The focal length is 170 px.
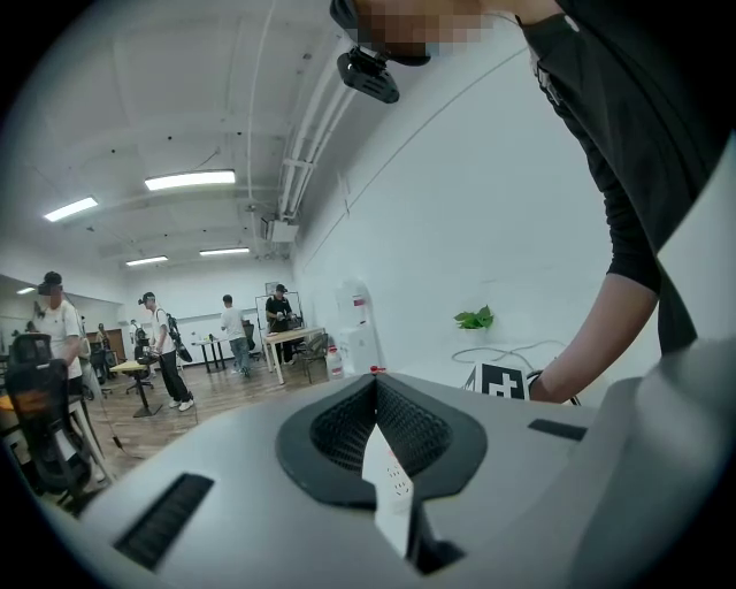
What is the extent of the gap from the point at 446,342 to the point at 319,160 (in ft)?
11.122

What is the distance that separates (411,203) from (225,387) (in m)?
3.879

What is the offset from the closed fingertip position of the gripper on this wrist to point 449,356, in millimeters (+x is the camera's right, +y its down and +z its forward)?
(354, 246, 639)

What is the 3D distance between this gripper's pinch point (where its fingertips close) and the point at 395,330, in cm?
140.2

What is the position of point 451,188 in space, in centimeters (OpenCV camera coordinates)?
(47.4, -62.1, 89.2)

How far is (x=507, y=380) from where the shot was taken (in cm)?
15.3

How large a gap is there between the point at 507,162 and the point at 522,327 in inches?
31.70

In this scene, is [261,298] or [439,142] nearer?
[439,142]

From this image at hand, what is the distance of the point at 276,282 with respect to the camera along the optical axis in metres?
5.042

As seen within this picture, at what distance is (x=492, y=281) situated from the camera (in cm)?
77.9

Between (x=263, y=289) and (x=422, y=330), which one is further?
(x=263, y=289)

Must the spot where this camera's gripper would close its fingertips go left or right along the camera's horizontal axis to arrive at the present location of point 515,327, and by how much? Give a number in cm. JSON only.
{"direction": "right", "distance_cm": 68.6}

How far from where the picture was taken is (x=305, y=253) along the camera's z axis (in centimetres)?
372.8

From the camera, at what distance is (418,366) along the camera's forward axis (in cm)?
71.7

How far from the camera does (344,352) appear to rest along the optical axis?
1.683m

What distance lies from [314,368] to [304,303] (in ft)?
6.074

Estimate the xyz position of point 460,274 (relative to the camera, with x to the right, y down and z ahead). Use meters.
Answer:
(0.510, -0.103, 0.933)

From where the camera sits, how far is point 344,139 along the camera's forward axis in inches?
71.61

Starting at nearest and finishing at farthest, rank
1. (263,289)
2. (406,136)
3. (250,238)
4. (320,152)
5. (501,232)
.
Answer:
(501,232) < (406,136) < (320,152) < (250,238) < (263,289)

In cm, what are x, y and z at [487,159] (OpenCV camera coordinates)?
(60.5, -69.9, 68.0)

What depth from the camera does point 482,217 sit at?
0.778 meters

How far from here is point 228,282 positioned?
4.239 meters

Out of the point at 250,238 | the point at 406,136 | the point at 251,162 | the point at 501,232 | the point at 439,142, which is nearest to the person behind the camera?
the point at 501,232

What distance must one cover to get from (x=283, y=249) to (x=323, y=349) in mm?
3800

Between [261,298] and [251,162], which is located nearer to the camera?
[251,162]

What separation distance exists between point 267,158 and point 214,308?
13.839ft

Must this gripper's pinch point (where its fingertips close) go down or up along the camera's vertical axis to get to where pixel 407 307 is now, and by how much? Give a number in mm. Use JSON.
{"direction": "down", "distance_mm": 67}
